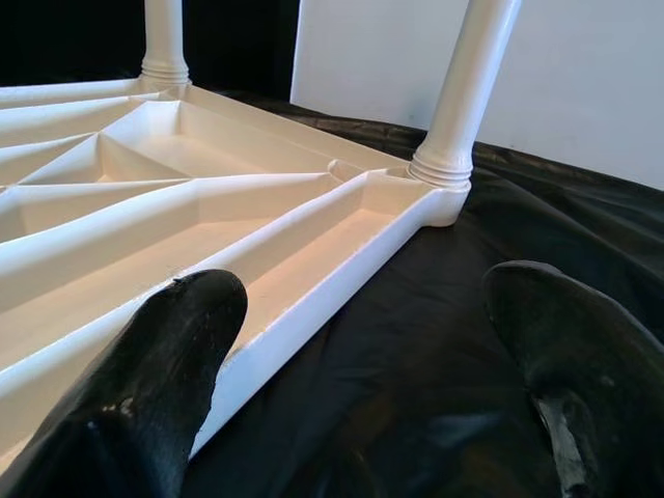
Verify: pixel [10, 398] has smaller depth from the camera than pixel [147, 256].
yes
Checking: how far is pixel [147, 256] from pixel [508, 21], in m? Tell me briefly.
It comes to 0.28 m.
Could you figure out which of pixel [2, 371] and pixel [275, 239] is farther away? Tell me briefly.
Pixel [275, 239].
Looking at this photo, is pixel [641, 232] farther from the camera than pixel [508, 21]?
yes
